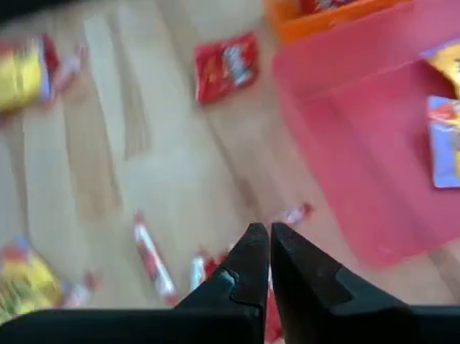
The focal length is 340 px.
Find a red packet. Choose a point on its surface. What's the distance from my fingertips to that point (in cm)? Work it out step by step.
Where the fingertips would meet: at (276, 241), depth ≈ 10.9 cm
Red packet: at (225, 58), depth ≈ 35.4 cm
Forward = object depth - fingertip depth = 35.4 - 10.9 = 24.5 cm
Right of the fingertips ≈ -2.9 cm
Down from the fingertips ≈ -15.1 cm
Straight-line distance = √(forward² + right² + down²) = √(24.5² + (-2.9)² + (-15.1)²) = 28.9 cm
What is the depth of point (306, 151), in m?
0.302
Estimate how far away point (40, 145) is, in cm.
34.4
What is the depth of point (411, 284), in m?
0.240
